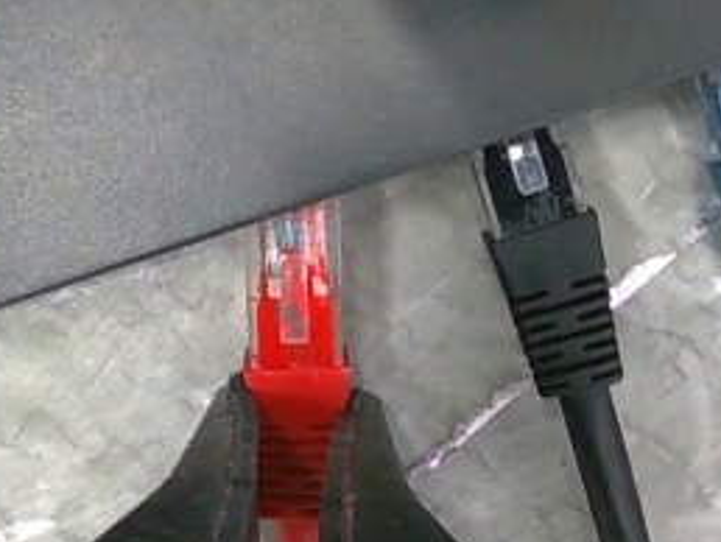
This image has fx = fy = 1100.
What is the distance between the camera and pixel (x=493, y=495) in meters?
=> 0.154
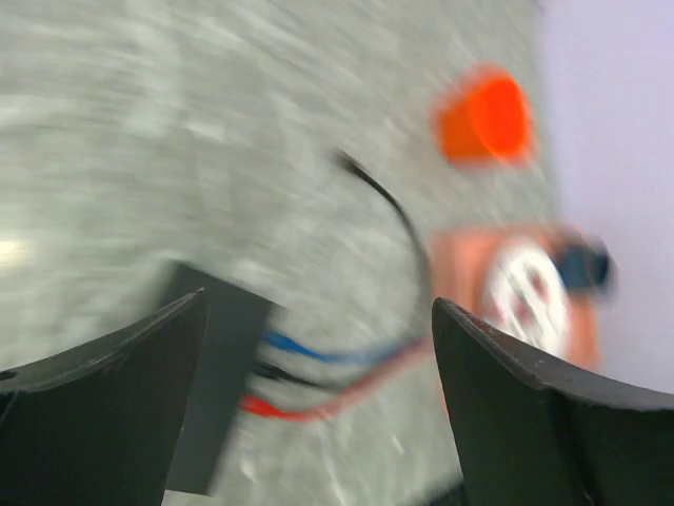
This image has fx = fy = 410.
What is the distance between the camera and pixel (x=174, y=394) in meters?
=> 0.120
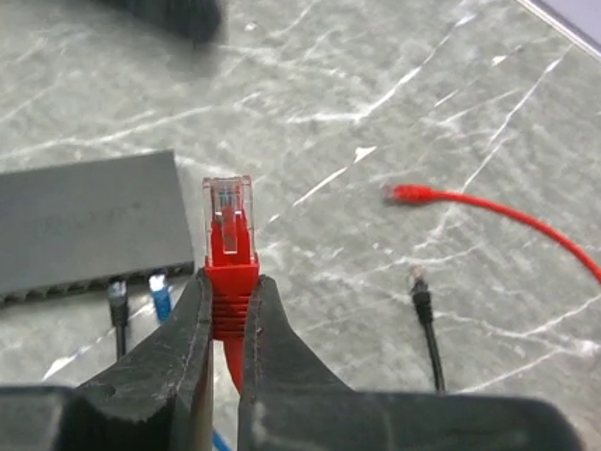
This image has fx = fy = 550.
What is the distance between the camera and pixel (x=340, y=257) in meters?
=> 0.443
